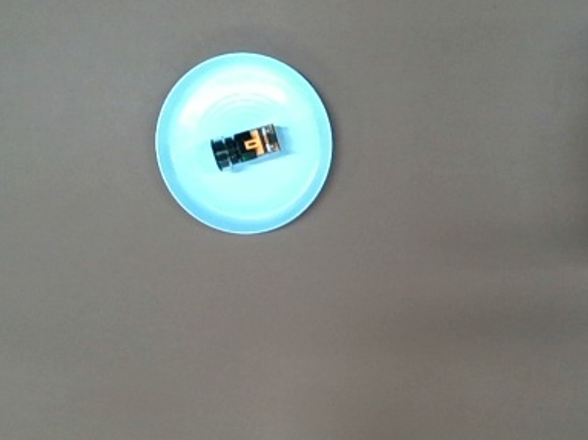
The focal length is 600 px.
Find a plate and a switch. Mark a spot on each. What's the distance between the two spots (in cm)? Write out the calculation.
Plate: at (286, 195), depth ≈ 64.0 cm
Switch: at (249, 144), depth ≈ 60.0 cm
Gap across the image ≈ 5.8 cm
Depth gap = 64.0 - 60.0 = 4.0 cm
Total distance = √(gap across the image² + depth gap²) = √(5.8² + 4.0²) = 7.0 cm
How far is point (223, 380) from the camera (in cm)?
69.4
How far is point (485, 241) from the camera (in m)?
0.65
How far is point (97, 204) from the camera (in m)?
0.66
